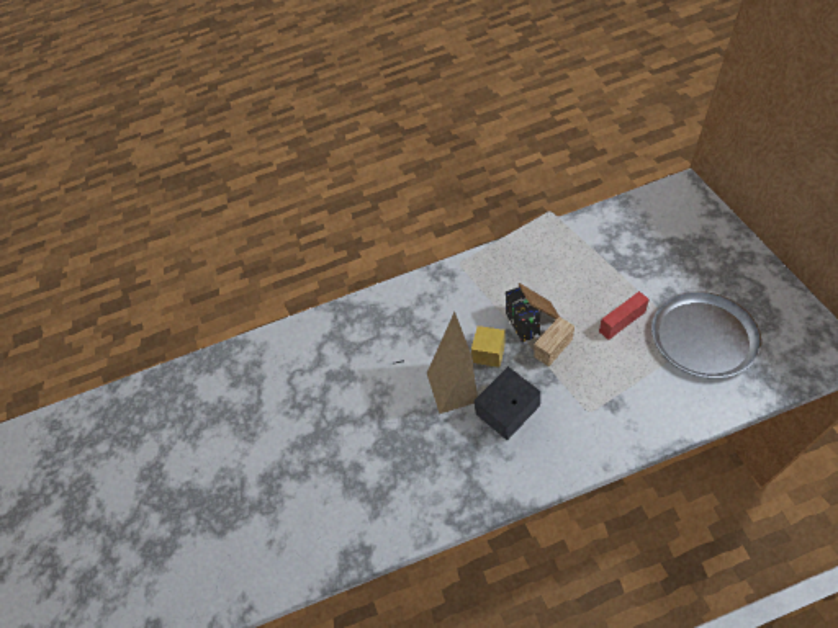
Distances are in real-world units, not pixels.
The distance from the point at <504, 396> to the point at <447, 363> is 11.6cm.
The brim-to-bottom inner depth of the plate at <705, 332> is 1.5cm.
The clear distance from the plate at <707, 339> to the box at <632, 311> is 1.8cm.
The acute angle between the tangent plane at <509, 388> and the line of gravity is 90°.
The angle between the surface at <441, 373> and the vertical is 23°.
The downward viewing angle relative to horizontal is 55°.
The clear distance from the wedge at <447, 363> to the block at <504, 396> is 1.3cm.
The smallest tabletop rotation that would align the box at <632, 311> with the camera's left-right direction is 35°.
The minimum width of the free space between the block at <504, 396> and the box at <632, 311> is 19.3cm.
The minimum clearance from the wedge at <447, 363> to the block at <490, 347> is 1.7cm.
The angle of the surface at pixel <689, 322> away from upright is 90°.
